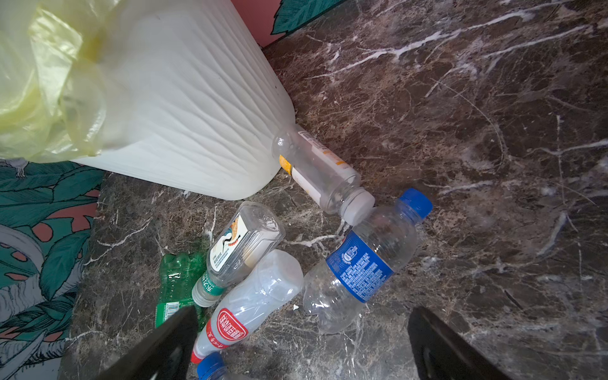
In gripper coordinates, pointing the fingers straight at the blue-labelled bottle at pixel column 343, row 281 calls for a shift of 4.1 cm right and 7.0 cm down.
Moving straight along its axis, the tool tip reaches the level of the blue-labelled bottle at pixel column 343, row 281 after 8.4 cm.
